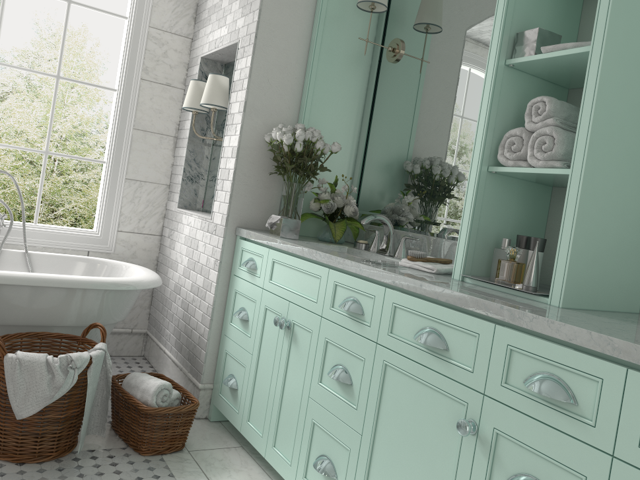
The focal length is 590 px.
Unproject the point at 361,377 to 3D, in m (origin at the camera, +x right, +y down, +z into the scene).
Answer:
(0.16, 0.52, 2.25)

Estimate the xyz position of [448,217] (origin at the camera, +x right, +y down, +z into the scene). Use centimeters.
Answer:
(65, -11, 296)

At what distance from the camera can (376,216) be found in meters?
2.97

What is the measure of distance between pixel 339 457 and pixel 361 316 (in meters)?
0.56

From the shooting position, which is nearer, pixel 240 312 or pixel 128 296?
pixel 240 312

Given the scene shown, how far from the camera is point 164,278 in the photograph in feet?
13.9

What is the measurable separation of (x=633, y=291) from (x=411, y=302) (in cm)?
78

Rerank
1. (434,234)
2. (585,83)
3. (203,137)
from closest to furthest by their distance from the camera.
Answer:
(585,83)
(434,234)
(203,137)

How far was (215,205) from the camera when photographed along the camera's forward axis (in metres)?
3.55

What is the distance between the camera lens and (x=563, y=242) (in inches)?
74.1

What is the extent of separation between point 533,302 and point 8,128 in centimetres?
834

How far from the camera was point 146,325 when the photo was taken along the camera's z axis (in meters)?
4.46

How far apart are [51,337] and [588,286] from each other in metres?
2.53

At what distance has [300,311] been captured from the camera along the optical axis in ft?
8.85

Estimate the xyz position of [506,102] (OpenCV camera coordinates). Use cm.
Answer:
(73, -54, 225)

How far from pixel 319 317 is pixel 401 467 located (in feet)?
2.43

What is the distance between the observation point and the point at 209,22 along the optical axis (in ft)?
13.3

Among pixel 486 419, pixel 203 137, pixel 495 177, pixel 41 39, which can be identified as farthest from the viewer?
pixel 41 39

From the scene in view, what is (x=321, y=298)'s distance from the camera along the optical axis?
101 inches

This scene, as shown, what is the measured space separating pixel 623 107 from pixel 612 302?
25.8 inches

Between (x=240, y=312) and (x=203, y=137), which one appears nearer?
(x=240, y=312)

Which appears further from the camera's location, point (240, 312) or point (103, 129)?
point (103, 129)

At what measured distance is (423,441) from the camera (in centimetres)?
194
